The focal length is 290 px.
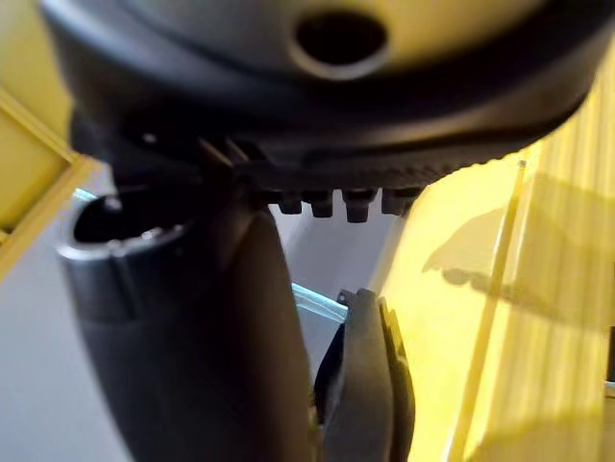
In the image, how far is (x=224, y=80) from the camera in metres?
0.047

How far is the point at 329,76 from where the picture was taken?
0.047 m

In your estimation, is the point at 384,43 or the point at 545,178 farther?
the point at 545,178

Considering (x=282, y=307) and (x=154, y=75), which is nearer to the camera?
(x=154, y=75)

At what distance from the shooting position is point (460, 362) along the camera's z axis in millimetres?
101

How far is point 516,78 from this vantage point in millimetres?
49

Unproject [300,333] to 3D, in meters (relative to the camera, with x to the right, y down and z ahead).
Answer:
(-0.003, 0.025, 0.075)

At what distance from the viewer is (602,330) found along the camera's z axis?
10.1 centimetres

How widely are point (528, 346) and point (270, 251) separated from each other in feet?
0.310

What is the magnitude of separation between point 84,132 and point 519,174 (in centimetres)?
14.2

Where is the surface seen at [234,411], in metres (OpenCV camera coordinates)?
(-0.016, 0.035, 0.058)

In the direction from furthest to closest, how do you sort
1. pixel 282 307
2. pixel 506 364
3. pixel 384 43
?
pixel 506 364, pixel 282 307, pixel 384 43

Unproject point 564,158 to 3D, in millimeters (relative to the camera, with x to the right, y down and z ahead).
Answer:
(103, -32, 118)

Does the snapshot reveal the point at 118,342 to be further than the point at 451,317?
No

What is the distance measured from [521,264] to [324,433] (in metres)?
0.096

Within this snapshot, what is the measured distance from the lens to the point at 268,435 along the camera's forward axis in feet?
0.212

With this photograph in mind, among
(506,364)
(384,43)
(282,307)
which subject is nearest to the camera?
(384,43)

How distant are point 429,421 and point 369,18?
0.120 m

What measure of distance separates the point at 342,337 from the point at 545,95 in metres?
0.145

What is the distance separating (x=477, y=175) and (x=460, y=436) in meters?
0.123

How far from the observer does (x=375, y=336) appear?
158 millimetres

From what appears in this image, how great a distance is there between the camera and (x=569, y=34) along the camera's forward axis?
4.7 centimetres

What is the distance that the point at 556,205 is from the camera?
0.368 ft
